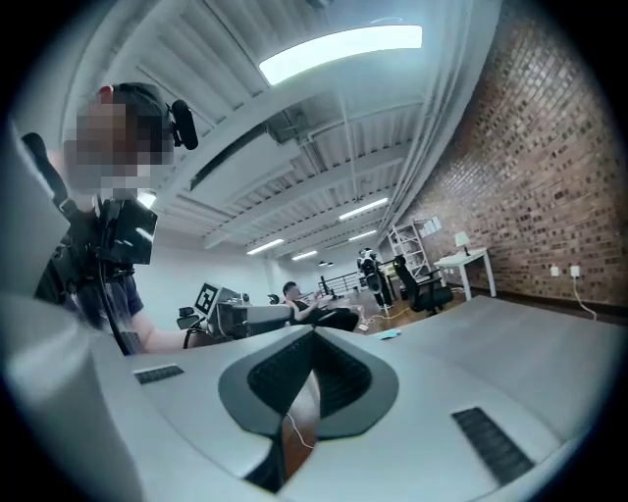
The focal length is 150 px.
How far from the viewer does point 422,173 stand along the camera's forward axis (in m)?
2.392

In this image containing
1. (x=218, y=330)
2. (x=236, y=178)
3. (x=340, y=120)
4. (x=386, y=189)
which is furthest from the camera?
(x=386, y=189)

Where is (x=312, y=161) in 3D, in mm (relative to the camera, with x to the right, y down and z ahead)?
(-31, -1442, 2205)

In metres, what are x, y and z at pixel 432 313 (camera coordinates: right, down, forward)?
(1.745, 0.951, 1.743)

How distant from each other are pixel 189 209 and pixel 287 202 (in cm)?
192.1

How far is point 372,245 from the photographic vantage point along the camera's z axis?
17.167 feet

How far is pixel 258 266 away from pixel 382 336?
17.523ft

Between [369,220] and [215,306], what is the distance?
5195mm

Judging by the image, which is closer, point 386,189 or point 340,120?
point 340,120

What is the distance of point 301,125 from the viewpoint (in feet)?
4.772

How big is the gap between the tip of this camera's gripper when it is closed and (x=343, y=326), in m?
1.831

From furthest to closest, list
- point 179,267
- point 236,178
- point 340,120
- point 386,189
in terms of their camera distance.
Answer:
1. point 386,189
2. point 179,267
3. point 236,178
4. point 340,120

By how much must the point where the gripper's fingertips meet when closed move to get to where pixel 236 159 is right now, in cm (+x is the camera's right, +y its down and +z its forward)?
(-86.8, -107.1, 129.8)

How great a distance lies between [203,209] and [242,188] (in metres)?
1.236

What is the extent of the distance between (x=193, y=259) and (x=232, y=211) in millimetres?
1623

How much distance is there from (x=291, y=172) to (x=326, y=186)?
65.2 centimetres

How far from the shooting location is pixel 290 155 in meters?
1.603

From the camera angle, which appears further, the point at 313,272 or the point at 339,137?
the point at 313,272

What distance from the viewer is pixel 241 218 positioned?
3037mm

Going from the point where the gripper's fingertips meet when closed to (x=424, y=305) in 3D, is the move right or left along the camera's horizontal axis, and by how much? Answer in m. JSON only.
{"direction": "right", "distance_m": 1.354}

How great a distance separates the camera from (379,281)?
3.014 meters

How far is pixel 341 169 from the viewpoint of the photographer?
2.417 m

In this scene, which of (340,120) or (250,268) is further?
(250,268)

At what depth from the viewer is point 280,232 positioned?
4.619 metres

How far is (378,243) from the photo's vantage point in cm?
520.0

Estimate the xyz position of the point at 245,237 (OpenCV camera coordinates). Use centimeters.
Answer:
(-215.4, -36.0, 437.5)

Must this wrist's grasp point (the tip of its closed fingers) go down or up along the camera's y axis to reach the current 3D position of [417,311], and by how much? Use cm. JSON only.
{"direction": "down", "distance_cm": 76.5}
